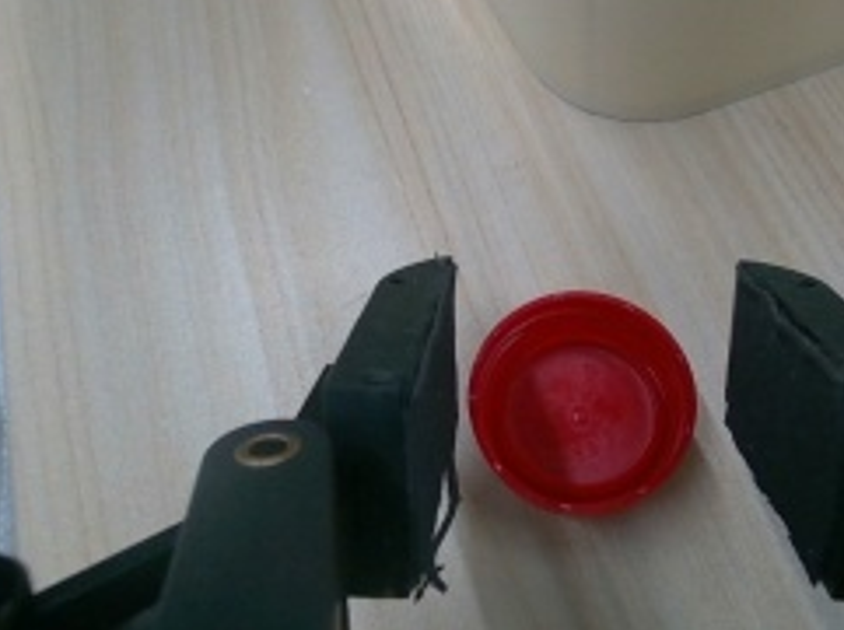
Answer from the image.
From this photo, how wide is the red cap near (x=583, y=400)? -> About 0.033 meters across.
How far away from the viewer does the red cap near (x=583, y=400) sit? -> Somewhere near 0.117 meters.
